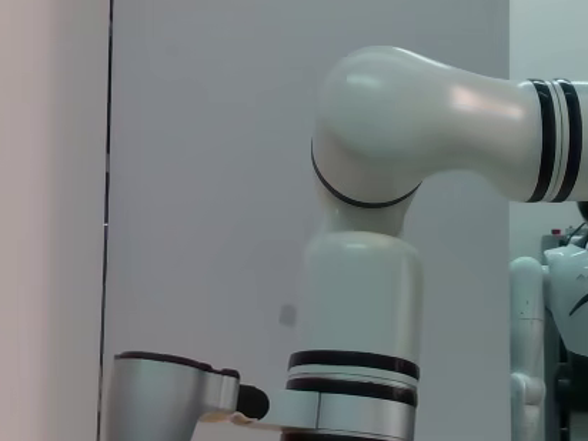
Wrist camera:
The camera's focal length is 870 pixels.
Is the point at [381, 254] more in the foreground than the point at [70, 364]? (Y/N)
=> Y
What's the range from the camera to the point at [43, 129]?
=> That's 78.8 centimeters.
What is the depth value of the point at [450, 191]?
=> I'd estimate 79.7 centimeters.
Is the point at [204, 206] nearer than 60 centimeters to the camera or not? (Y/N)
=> N
